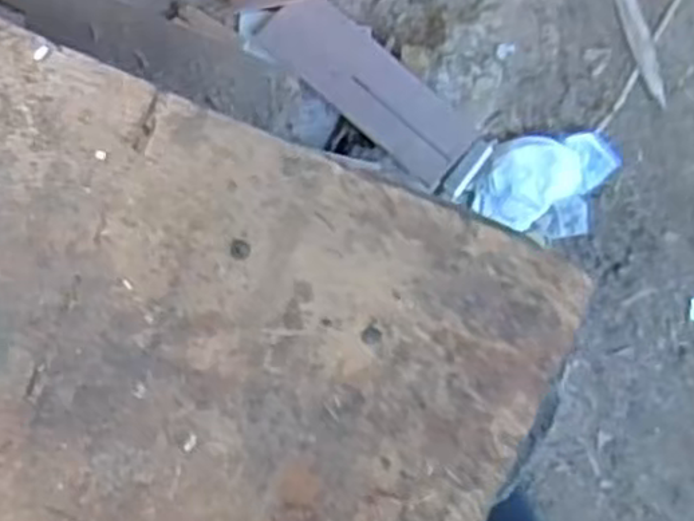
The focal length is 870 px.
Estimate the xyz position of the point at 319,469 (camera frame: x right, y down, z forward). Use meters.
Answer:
(-0.011, 0.079, 0.328)

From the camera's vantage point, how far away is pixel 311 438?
12.90 inches

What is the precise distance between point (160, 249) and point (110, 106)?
0.06 m

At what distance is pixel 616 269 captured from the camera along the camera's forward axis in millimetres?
1190

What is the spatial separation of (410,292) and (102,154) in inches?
4.90

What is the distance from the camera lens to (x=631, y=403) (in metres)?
1.19

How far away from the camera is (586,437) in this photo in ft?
3.89

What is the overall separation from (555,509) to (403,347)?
0.92m

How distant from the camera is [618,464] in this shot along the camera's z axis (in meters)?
1.19

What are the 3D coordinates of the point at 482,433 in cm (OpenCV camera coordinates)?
(4.8, 6.5, 33.6)

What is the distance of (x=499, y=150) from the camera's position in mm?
1160

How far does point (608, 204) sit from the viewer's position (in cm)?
118.1

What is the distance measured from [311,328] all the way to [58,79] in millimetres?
132

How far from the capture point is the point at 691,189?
1183mm

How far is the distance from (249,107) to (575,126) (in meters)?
0.65

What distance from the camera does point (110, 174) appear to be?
0.32 m

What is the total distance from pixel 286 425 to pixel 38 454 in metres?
0.10

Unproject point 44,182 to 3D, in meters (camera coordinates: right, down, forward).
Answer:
(-0.113, -0.030, 0.317)
